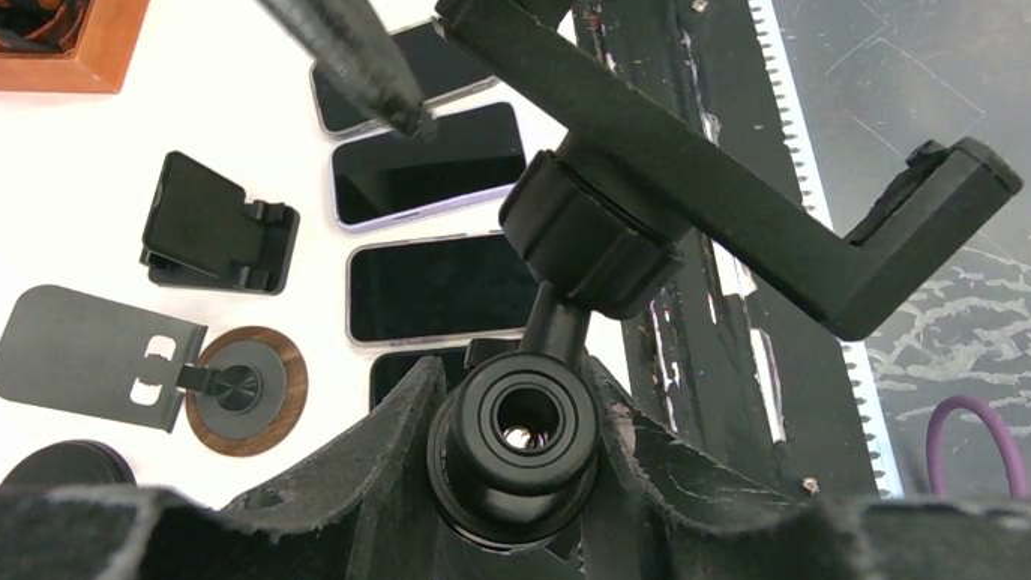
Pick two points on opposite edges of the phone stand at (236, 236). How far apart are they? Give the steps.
True span ≈ 10.4 cm
Edge pixels: (150, 213), (292, 252)
Span in pixels = √((292 − 150)² + (252 − 213)²) = 147 px
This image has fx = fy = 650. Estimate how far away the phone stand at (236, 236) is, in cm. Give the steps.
Distance from the camera = focal length × true span ÷ span in pixels = 650 × 10.4 ÷ 147 = 46.0 cm
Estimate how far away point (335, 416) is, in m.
0.452
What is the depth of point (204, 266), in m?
0.441
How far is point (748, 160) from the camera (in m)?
0.450
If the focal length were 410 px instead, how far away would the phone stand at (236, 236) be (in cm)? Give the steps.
Distance from the camera = focal length × true span ÷ span in pixels = 410 × 10.4 ÷ 147 = 29.0 cm
